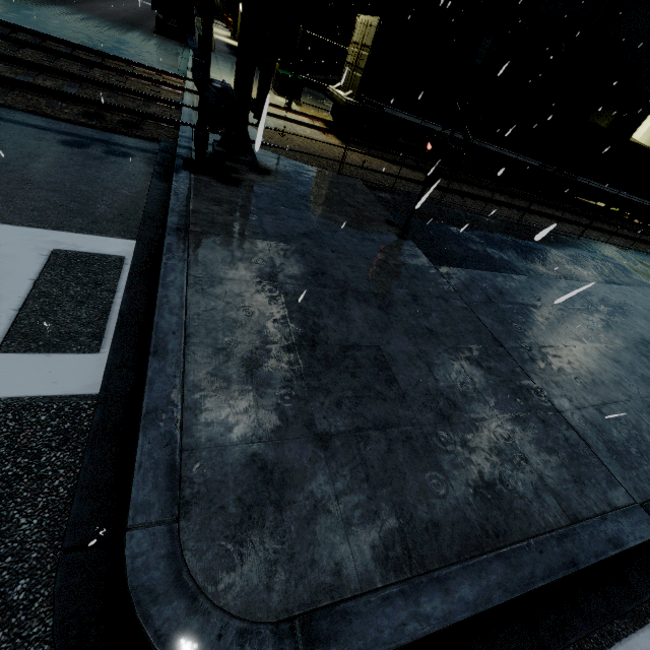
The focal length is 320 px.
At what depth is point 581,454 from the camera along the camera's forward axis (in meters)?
4.20

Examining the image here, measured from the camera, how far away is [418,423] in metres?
3.75

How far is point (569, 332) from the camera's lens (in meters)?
6.80

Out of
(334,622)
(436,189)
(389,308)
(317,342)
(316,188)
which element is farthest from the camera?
(436,189)

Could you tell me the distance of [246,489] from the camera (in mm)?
2666

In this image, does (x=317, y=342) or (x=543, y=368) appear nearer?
(x=317, y=342)

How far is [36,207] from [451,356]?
6.65 m

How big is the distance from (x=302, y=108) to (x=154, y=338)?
750 inches

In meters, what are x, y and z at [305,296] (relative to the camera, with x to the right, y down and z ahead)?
(-0.30, -0.44, 4.89)

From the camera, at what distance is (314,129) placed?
14.1m

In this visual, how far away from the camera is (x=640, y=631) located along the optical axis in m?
3.06

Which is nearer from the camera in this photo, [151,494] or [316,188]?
[151,494]

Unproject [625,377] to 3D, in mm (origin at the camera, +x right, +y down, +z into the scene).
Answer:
(5634, 982, 6102)

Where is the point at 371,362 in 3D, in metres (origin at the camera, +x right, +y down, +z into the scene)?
(0.61, 0.49, 4.26)

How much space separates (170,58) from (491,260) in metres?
19.8

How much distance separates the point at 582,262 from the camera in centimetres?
1246

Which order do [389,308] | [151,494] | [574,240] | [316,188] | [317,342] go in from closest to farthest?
[151,494] → [317,342] → [389,308] → [316,188] → [574,240]

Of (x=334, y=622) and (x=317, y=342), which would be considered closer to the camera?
(x=334, y=622)

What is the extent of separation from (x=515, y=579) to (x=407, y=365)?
2.38 m

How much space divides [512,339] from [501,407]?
195cm

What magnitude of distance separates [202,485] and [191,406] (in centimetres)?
74

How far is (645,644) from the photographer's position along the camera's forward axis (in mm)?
2988

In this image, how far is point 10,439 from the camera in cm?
265
